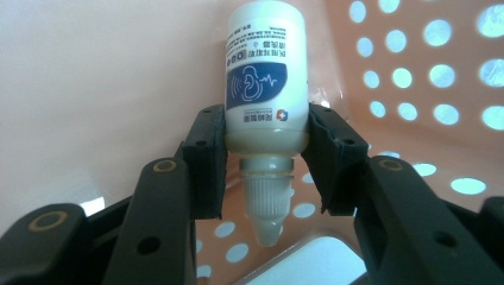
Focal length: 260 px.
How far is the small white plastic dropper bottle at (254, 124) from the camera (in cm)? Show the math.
Real size ≈ 2.9 cm
Edges: (226, 124), (307, 124)
Size in pixels = 307 − 226 = 81 px
Depth = focal length × real size ÷ size in pixels = 260 × 2.9 ÷ 81 = 9.3 cm
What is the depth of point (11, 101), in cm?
9.2
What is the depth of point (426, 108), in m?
0.102
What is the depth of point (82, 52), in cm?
9.6
